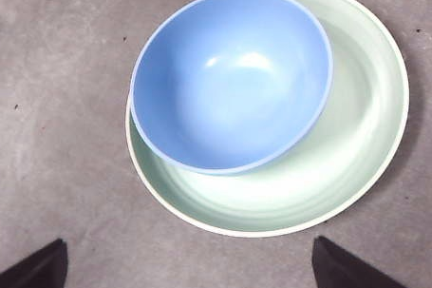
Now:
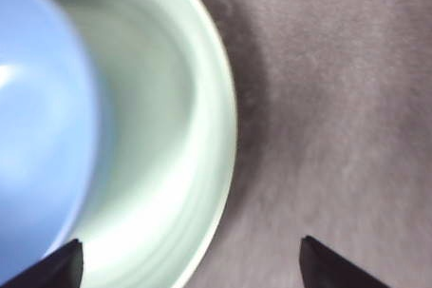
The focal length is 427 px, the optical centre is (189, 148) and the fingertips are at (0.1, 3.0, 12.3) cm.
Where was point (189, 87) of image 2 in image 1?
[367, 98]
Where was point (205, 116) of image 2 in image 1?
[375, 117]
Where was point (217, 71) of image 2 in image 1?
[394, 89]
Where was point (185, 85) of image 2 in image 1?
[364, 96]
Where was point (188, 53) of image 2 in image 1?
[371, 75]
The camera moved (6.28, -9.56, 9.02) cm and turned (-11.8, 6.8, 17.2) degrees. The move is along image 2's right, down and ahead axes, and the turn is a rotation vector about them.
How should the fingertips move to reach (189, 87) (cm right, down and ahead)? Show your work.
Match in image 1: (367, 98)
Lens distortion: small
Without the rotation = (367, 98) rotated by (11.8, -6.8, -17.2) degrees = (283, -35)
Shift in y = -35 - 87 = -122 px
Pixels from centre = -35 - 148 = -183 px
Depth = (focal length · move down - pixels from centre · move ahead) / shift = (427 · (-9.56) - (-183) · 9.02) / (-122) = (-4082.12 - (-1650.66)) / (-122) = -2431.46 / (-122) = 19.9 cm
Right of the camera = (x - centre x) · depth / focal length = (189 - 189) · 19.9 / 427 = 0.0 cm
Down from the camera = (y - centre y) · depth / focal length = (87 - 148) · 19.9 / 427 = -2.8 cm
Offset = (right, down, depth) - fingertips = (0.0, -2.8, 19.9) - (0.1, 3.0, 12.3) = (-0.1, -5.8, 7.6) cm
Is that point where the fingertips would close? no
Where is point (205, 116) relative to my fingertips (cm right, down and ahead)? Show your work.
Match in image 1: (375, 117)
Lens distortion: small
Without the rotation = (375, 117) rotated by (11.8, -6.8, -17.2) degrees = (295, -17)
Shift in y = -17 - 116 = -133 px
Pixels from centre = -17 - 148 = -165 px
Depth = (focal length · move down - pixels from centre · move ahead) / shift = (427 · (-9.56) - (-165) · 9.02) / (-133) = (-4082.12 - (-1488.3)) / (-133) = -2593.82 / (-133) = 19.5 cm
Right of the camera = (x - centre x) · depth / focal length = (205 - 189) · 19.5 / 427 = 0.7 cm
Down from the camera = (y - centre y) · depth / focal length = (116 - 148) · 19.5 / 427 = -1.5 cm
Offset = (right, down, depth) - fingertips = (0.7, -1.5, 19.5) - (0.1, 3.0, 12.3) = (0.6, -4.5, 7.2) cm
Is that point where the fingertips would close? no
